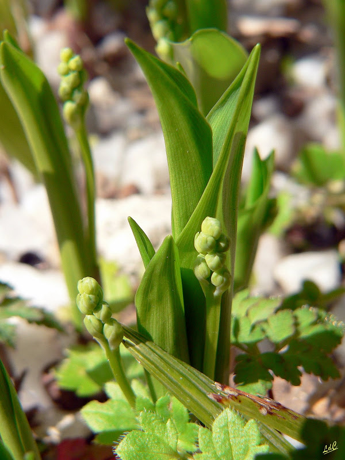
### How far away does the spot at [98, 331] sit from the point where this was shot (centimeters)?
23.2 cm

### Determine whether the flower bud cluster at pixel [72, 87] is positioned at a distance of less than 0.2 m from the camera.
no

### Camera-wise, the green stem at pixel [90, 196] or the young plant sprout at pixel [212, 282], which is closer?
the young plant sprout

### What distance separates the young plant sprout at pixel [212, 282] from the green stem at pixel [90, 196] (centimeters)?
11.7 cm

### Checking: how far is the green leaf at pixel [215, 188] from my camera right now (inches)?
9.1 in

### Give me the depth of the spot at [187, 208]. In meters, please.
0.248 m

